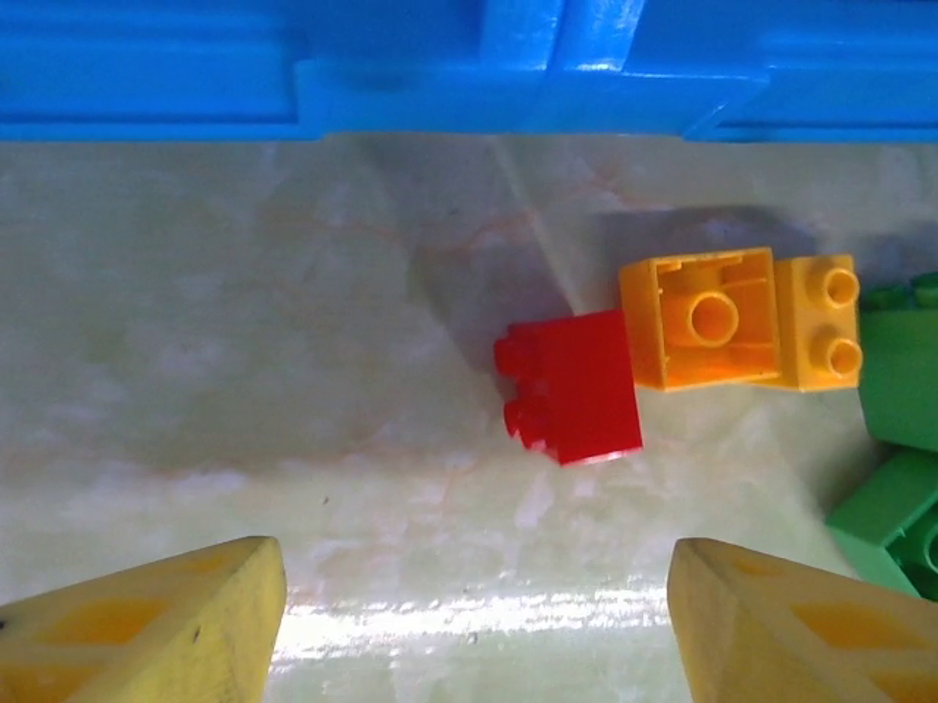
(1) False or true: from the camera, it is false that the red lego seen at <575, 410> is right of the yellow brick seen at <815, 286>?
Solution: True
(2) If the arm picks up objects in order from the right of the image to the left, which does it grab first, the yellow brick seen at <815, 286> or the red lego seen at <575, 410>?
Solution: The yellow brick
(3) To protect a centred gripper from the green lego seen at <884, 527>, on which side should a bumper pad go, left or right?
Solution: Right
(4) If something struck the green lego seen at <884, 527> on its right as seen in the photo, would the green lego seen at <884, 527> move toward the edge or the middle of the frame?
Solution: The middle
